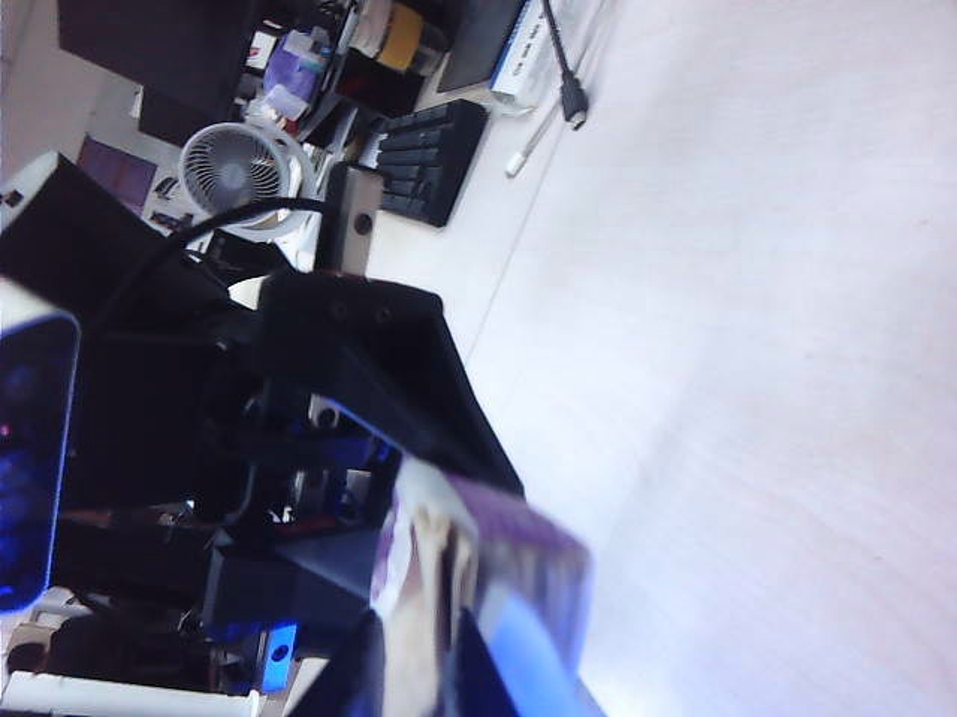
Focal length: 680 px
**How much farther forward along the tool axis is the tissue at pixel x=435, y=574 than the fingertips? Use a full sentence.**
Moving straight along its axis, the tool tip reaches the level of the tissue at pixel x=435, y=574 after 0.5in.

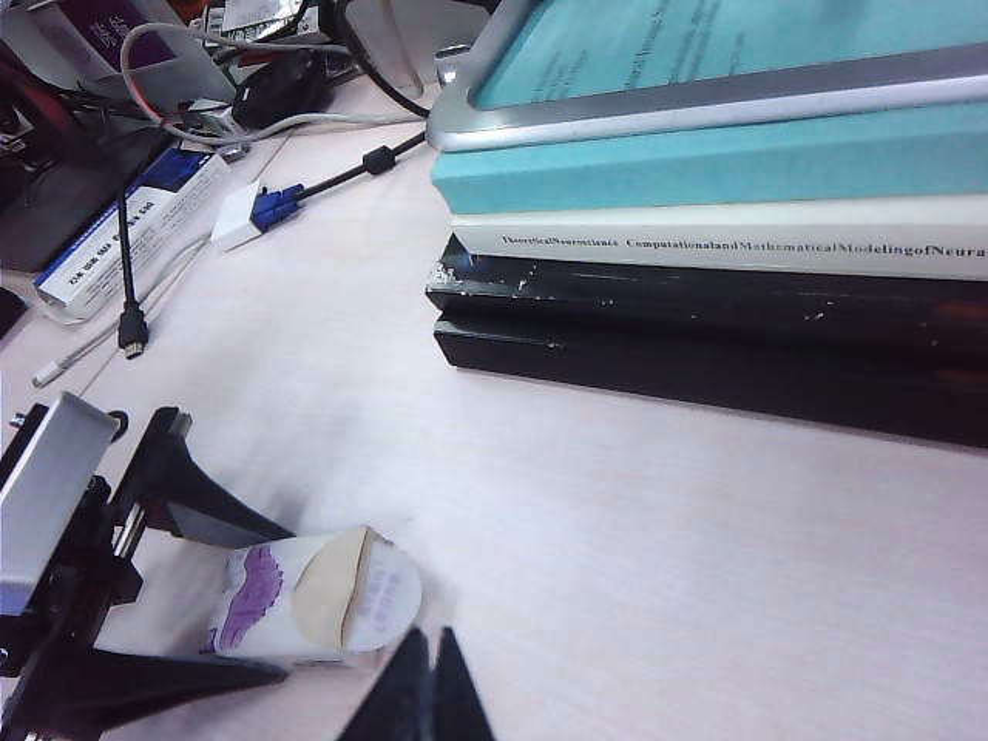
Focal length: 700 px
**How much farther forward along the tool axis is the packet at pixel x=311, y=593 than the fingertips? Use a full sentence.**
Moving straight along its axis, the tool tip reaches the level of the packet at pixel x=311, y=593 after 5.2in.

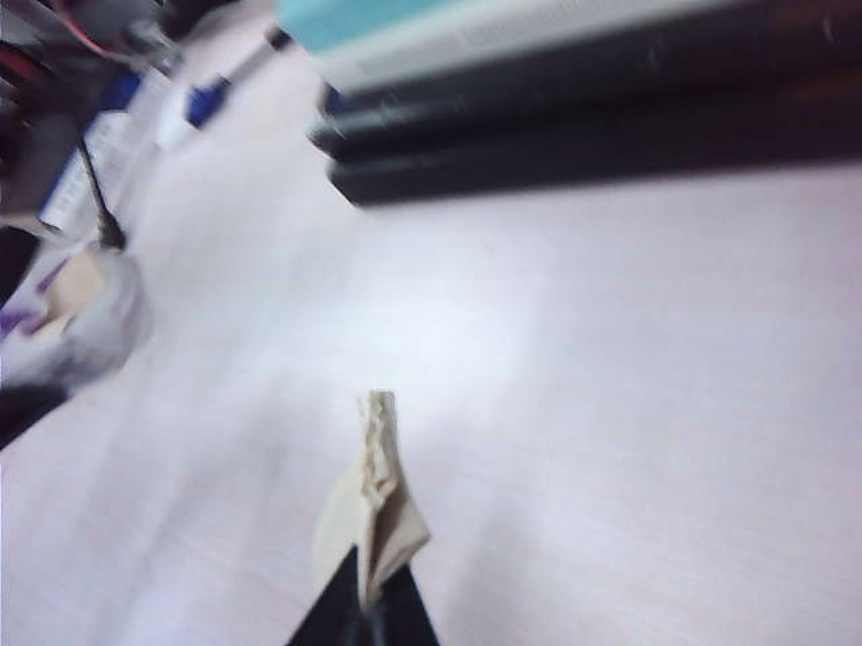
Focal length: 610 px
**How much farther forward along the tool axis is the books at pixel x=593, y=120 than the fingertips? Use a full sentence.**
Moving straight along its axis, the tool tip reaches the level of the books at pixel x=593, y=120 after 7.0in.

